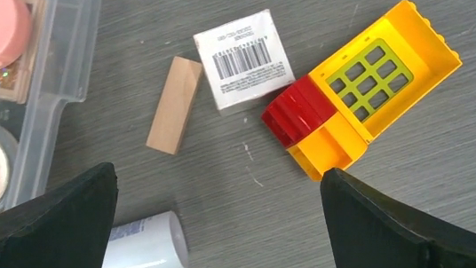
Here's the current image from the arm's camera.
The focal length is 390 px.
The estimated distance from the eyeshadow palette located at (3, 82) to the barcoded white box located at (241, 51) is 15.4 cm.
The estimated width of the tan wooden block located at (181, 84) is 2.5 cm.
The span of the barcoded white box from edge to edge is 5.6 cm.
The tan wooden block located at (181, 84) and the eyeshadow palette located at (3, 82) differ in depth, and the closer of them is the eyeshadow palette.
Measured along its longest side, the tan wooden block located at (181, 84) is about 7.4 cm.
